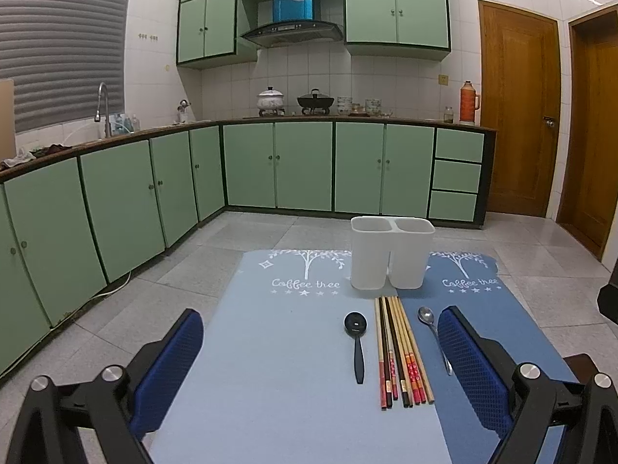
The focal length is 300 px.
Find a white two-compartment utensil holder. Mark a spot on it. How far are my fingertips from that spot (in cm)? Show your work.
Where the fingertips would meet: at (319, 302), depth ≈ 13.1 cm
White two-compartment utensil holder: at (399, 243), depth ≈ 51.3 cm
Ahead = object depth - fingertip depth = 51.3 - 13.1 = 38.2 cm
Right of the fingertips ≈ 14.0 cm
Down from the fingertips ≈ -0.1 cm
Straight-line distance = sqrt(ahead^2 + right^2 + down^2) = sqrt(38.2^2 + 14.0^2 + (-0.1)^2) = 40.7 cm
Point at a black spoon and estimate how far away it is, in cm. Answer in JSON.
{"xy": [353, 322], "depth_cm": 44.9}
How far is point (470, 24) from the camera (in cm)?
196.3
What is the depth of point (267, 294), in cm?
53.8
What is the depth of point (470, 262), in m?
0.63
